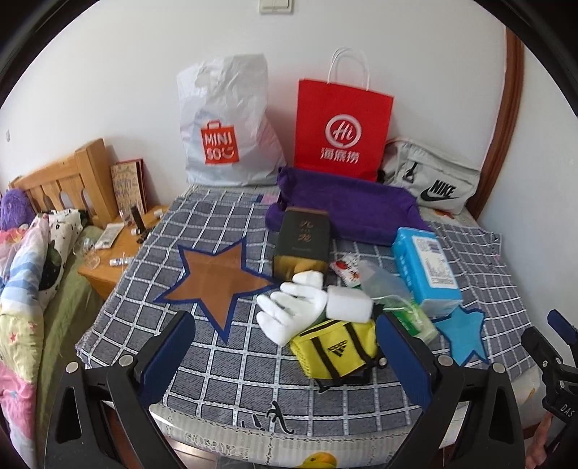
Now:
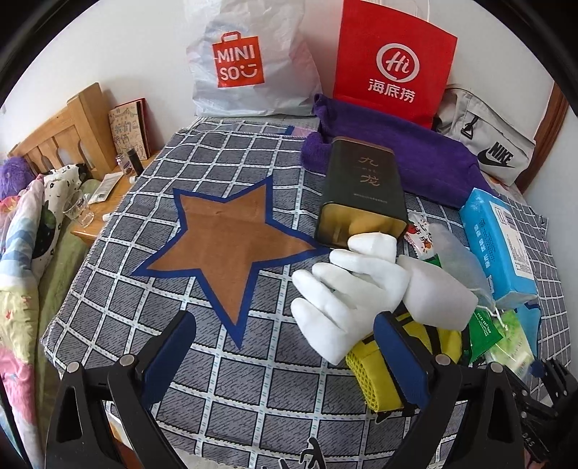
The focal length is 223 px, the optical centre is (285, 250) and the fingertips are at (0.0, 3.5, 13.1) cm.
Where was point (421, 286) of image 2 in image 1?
[335, 300]
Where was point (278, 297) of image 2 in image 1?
[249, 313]
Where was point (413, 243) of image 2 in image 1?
[343, 276]
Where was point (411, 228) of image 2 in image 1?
[343, 265]
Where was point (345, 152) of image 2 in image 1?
[291, 219]
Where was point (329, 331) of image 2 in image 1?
[278, 328]
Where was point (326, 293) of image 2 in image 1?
[275, 307]
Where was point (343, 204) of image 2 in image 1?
[285, 255]
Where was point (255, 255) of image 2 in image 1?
[235, 289]
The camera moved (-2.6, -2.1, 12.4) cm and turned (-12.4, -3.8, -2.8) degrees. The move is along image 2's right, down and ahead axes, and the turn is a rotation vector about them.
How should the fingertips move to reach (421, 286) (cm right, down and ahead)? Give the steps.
In image 1: (335, 300)
Lens distortion: too large to triangulate
Estimated depth ≈ 13.3 cm
Right of the camera ≈ 9.5 cm
Down from the camera ≈ 2.5 cm
Offset = (right, down, depth) - fingertips = (9.5, 2.5, 13.3) - (0.0, 3.5, 13.1) = (9.5, -1.0, 0.2) cm
Between the fingers? no
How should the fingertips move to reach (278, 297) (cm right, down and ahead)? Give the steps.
In image 1: (249, 313)
Lens distortion: too large to triangulate
Estimated depth ≈ 18.9 cm
Right of the camera = (x - centre x) × depth / focal length = (278 - 285) × 18.9 / 223 = -0.6 cm
Down from the camera = (y - centre y) × depth / focal length = (297 - 250) × 18.9 / 223 = 4.0 cm
Offset = (right, down, depth) - fingertips = (-0.6, 4.0, 18.9) - (0.0, 3.5, 13.1) = (-0.6, 0.5, 5.8) cm
Between the fingers? no
